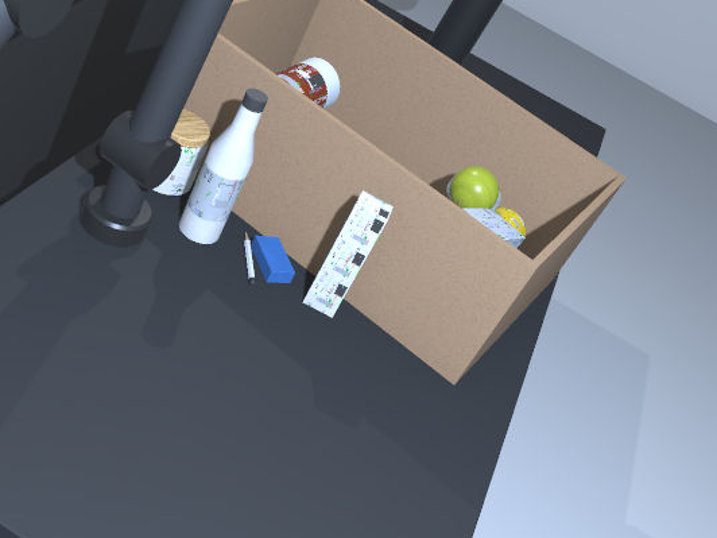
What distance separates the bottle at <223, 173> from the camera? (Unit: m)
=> 1.32 m
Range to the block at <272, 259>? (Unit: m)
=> 1.40 m
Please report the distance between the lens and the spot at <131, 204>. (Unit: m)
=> 1.29 m
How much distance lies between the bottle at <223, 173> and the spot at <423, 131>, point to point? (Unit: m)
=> 0.51 m
